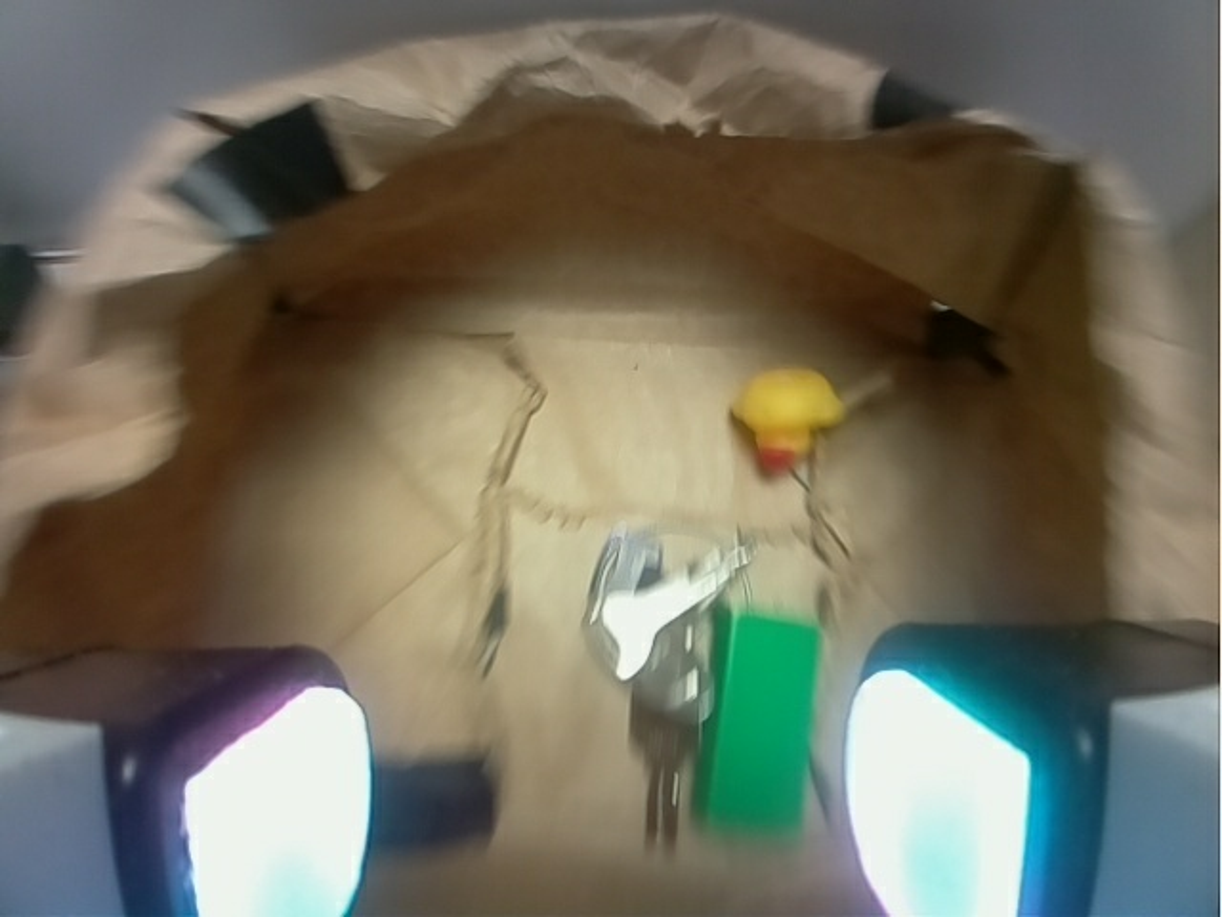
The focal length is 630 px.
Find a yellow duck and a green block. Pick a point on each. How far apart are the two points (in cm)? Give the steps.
Yellow duck: at (783, 405), depth ≈ 20.0 cm
Green block: at (753, 765), depth ≈ 18.1 cm
Difference in the image plane ≈ 10.8 cm
Depth difference = 20.0 - 18.1 = 1.9 cm
Total distance = √(difference in the image plane² + depth difference²) = √(10.8² + 1.9²) = 11.0 cm
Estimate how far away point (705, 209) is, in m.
0.205
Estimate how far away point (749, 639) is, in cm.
18.9
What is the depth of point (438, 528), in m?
0.208
